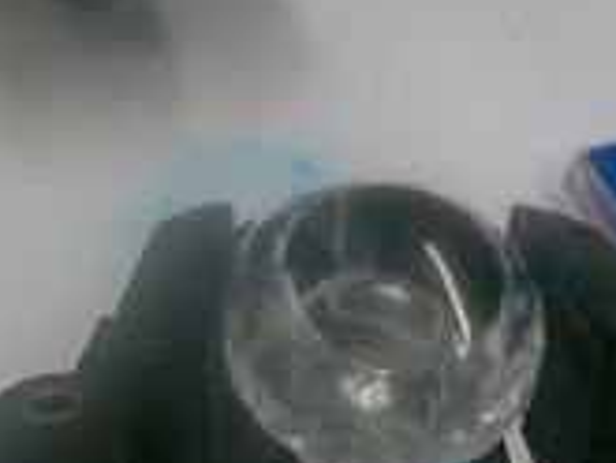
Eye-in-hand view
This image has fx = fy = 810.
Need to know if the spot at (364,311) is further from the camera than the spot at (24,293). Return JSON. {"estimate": false}
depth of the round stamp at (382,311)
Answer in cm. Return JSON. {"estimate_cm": 9}
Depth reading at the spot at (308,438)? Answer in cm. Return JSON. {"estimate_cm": 9}
